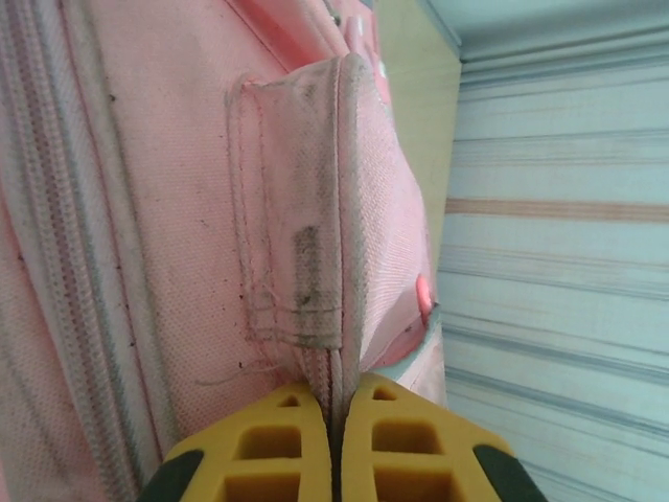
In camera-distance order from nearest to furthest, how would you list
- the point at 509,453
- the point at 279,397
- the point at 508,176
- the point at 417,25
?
the point at 509,453 → the point at 279,397 → the point at 417,25 → the point at 508,176

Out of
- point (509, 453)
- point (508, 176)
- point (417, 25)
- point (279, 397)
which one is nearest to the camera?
point (509, 453)

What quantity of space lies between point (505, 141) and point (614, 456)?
1.682 ft

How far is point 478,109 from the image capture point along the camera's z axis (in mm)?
739

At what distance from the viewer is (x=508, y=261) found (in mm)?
690

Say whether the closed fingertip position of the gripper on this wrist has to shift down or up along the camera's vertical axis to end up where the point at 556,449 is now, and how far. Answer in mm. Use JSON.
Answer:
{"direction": "down", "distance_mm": 271}

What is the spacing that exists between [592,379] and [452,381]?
0.709ft

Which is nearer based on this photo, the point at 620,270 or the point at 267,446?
the point at 267,446

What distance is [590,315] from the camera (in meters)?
0.616

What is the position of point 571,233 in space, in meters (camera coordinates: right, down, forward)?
(0.378, -0.027, 0.640)

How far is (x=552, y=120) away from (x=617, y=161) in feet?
0.389

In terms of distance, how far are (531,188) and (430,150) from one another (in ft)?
0.653

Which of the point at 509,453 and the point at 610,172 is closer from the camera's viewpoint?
the point at 509,453

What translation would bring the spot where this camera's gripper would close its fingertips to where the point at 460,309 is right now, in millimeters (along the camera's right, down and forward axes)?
(229, 69, 637)

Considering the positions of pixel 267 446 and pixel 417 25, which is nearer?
pixel 267 446

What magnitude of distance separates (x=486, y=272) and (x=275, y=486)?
27.84 inches

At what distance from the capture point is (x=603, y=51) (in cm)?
63.2

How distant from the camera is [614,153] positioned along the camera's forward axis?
0.614 m

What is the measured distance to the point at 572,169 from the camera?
2.119 feet

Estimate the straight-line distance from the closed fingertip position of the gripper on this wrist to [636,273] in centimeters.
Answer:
66.1

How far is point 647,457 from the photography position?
56.4cm

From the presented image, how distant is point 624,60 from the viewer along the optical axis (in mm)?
615

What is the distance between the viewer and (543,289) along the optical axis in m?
0.656

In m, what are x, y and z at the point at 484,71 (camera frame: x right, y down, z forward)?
(0.279, -0.326, 0.739)

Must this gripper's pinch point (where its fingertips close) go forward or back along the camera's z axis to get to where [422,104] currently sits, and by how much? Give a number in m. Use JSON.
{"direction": "forward", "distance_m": 0.492}

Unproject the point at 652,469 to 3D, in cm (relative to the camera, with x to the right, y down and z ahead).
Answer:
(44.3, 30.0, 56.0)

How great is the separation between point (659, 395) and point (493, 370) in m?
0.220
